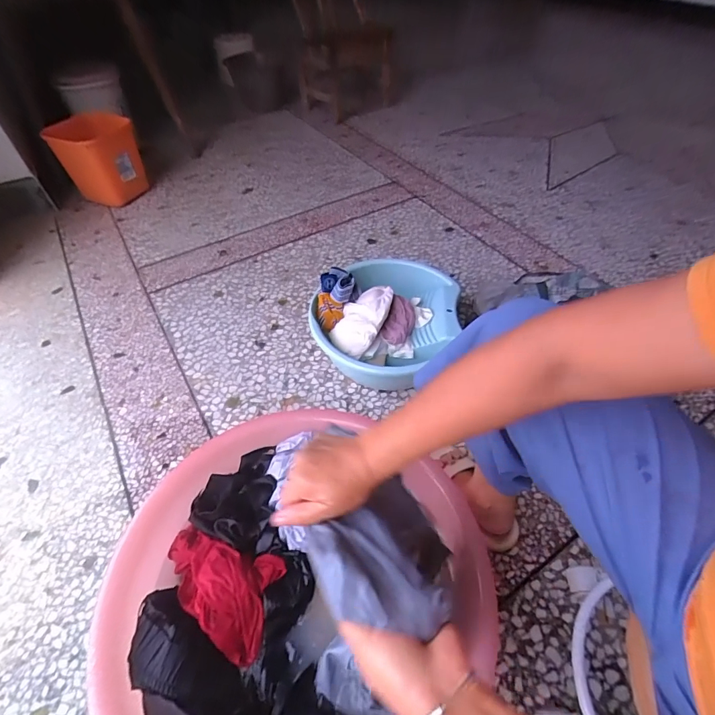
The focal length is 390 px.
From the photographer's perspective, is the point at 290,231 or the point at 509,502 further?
the point at 290,231

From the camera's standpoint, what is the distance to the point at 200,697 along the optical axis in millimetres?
453

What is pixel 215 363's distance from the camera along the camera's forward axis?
3.162ft

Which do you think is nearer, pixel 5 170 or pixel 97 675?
pixel 97 675

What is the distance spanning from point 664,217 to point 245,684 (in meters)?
1.71

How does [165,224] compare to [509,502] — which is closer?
[509,502]

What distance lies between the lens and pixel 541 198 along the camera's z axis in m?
1.41

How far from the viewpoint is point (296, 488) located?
1.276 feet

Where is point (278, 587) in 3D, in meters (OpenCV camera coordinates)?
(-0.110, 0.322, 0.549)

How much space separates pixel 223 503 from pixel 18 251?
1.27 m

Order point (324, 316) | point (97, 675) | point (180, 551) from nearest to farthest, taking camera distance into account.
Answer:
point (97, 675) < point (180, 551) < point (324, 316)

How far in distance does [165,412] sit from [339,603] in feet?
2.29

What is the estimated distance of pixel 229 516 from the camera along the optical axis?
58.2 centimetres

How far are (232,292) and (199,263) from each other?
190 millimetres

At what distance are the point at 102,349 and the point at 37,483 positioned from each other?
0.35 m

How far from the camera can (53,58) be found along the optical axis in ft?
4.66

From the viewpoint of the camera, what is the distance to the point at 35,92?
4.910 ft

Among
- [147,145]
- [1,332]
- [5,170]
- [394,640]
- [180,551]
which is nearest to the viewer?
[394,640]

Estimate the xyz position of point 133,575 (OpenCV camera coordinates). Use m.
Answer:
(-0.311, 0.304, 0.546)

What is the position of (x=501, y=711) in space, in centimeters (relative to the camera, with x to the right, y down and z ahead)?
(9.9, 24.4, 27.0)

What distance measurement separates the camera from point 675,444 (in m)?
0.38

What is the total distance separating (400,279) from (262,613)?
0.75 meters

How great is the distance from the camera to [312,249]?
4.092 ft
